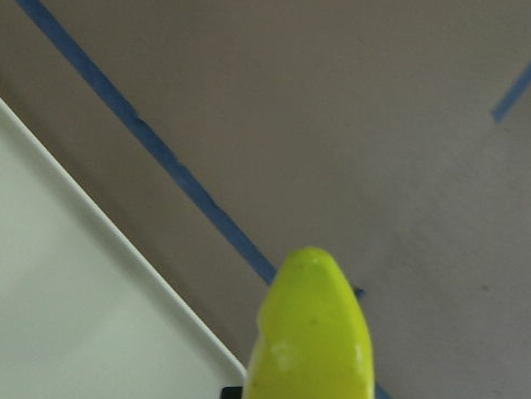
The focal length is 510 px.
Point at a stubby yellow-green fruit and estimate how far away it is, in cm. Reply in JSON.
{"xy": [314, 354], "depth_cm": 12.9}
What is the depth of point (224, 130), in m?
0.301
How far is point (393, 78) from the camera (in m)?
0.349
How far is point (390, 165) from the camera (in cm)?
34.2
